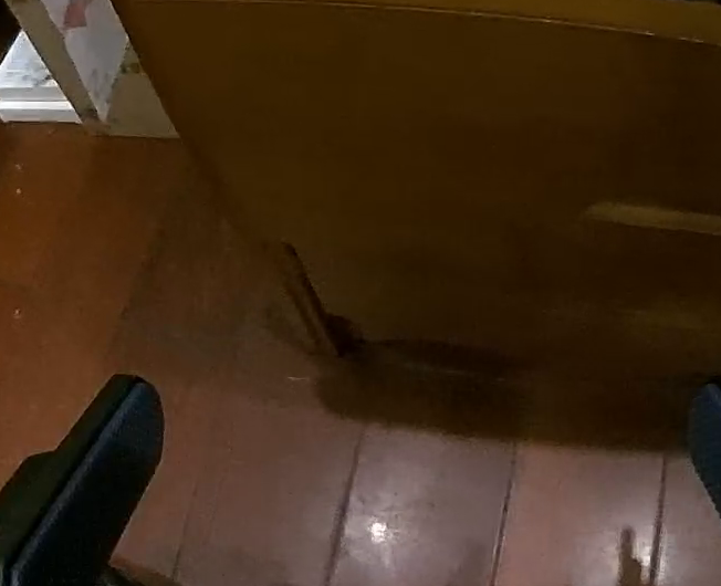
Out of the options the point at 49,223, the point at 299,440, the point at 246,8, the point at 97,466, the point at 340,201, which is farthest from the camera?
the point at 49,223

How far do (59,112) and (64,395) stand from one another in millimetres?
316

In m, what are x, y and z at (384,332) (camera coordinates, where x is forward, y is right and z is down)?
(0.501, 0.017, 0.029)

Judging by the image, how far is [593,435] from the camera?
48.1 centimetres

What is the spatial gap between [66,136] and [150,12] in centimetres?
53.9

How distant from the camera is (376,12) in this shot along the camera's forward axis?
0.19 m

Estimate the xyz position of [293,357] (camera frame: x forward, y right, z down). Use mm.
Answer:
(550, -54, 53)

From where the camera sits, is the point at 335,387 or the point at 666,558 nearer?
the point at 666,558

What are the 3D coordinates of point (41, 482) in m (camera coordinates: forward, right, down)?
(0.088, -0.046, 0.028)

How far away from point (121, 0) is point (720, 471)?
0.755ft

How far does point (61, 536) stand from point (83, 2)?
0.27 meters

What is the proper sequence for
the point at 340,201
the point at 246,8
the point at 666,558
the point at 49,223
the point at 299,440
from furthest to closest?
the point at 49,223, the point at 299,440, the point at 666,558, the point at 340,201, the point at 246,8

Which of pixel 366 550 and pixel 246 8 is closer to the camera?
pixel 246 8

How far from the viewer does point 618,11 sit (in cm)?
17.3

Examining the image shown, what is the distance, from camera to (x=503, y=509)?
1.550ft

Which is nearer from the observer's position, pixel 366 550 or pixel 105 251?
pixel 366 550

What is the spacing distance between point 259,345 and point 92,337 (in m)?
0.16

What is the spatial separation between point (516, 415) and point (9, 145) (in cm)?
61.1

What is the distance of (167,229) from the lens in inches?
24.34

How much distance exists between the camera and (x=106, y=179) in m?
0.66

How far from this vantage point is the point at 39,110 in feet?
2.25

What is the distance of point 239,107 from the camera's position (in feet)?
0.84

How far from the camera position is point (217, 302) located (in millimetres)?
579
